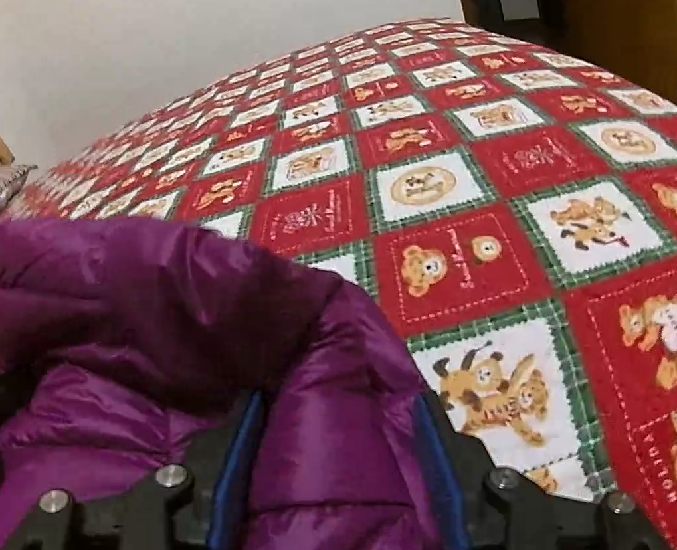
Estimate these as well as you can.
How far does the jacket at (158, 322) lie from the point of view of this shot? -> I'd estimate 106 millimetres.
How much distance separates the camera from the surface at (203, 516)? -> Approximately 61 millimetres.
Compute the depth difference, the surface at (594, 210) minus the surface at (495, 345). -> The surface at (594, 210) is 42 millimetres farther back.
camera to the surface at (560, 537) distance pls -> Maybe 57 millimetres.
Of the surface at (254, 307) and the surface at (631, 401), which lies nearer to the camera? -> The surface at (254, 307), by the look of it.
Report the point-to-point distance between the surface at (594, 210) and the jacket at (158, 322). -> Around 249 millimetres.
What distance separates the surface at (506, 495) from the camera? -> 65 millimetres or so.
